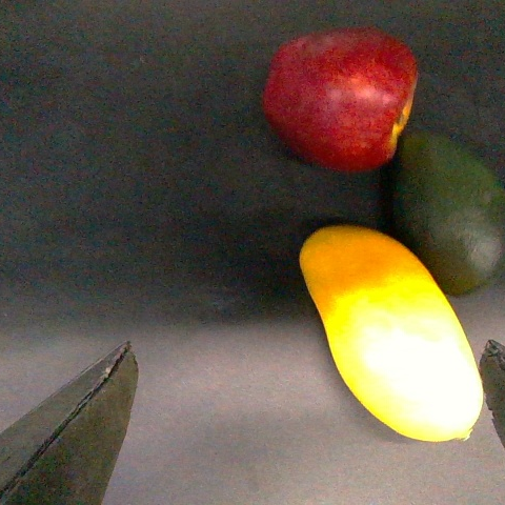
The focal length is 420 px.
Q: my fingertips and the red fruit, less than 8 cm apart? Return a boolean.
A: false
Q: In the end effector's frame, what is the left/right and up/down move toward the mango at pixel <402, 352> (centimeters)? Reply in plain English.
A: In the gripper's frame, pointing the fingers straight at the mango at pixel <402, 352> calls for a shift of 5.3 cm right and 6.0 cm down.
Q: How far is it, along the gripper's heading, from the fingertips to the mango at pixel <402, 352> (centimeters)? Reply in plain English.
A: Counting only the direction the gripper points, the mango at pixel <402, 352> is ahead of the jaw tips by 6.4 cm.
